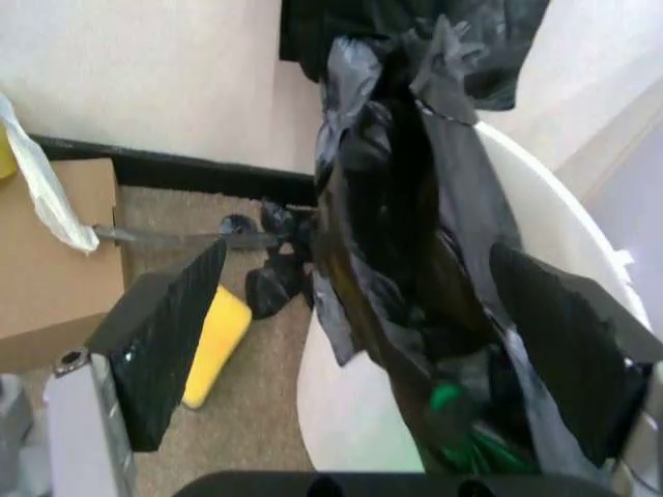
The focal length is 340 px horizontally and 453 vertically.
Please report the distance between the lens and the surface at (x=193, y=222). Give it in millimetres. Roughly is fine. ~507 millimetres.
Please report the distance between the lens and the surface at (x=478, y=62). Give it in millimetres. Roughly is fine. ~394 millimetres.
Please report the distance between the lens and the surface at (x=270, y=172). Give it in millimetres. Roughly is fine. ~541 millimetres.
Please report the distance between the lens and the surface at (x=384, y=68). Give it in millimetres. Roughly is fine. ~274 millimetres.
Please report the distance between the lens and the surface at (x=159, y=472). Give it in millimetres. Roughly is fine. ~346 millimetres.
